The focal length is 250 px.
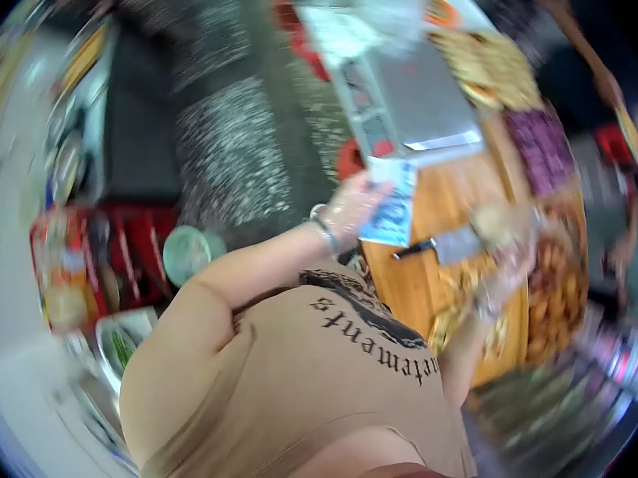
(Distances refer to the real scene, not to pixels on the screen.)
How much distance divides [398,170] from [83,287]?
1222 mm

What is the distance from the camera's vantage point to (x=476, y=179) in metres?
0.568

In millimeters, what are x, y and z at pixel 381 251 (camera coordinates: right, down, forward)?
(162, 32, 621)

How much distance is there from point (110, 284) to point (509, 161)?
1.579 metres

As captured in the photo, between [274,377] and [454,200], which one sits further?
[454,200]

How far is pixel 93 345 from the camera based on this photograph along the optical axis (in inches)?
24.12

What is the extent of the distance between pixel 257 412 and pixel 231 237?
4.744 feet

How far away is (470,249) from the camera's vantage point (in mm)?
587

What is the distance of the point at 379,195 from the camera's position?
329 mm

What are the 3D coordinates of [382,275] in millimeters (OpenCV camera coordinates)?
(170, 98, 634)

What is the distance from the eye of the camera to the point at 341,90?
59.5cm

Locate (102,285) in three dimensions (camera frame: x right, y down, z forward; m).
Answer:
(-0.951, 0.203, 0.750)

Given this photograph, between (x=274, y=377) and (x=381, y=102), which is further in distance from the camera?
(x=381, y=102)

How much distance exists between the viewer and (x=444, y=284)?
24.48 inches

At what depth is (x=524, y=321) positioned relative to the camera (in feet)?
1.858

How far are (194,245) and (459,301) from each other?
1.219 metres

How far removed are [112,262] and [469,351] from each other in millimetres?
1398

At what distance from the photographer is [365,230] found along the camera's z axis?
0.344 metres

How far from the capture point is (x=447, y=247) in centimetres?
59.7

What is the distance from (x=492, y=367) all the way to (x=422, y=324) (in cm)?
34.2
